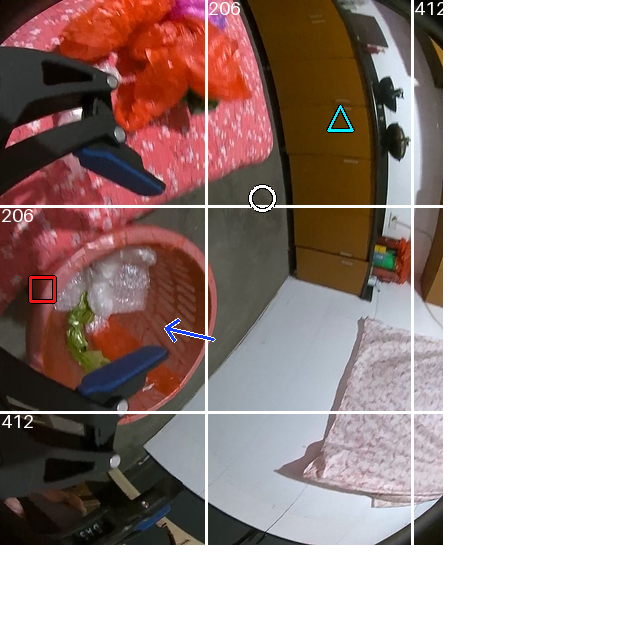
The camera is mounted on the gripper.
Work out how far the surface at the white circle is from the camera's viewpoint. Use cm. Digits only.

133.5

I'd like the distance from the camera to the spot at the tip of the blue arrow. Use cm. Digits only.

36.6

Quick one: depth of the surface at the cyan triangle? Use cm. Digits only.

92.7

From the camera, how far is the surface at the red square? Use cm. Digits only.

12.3

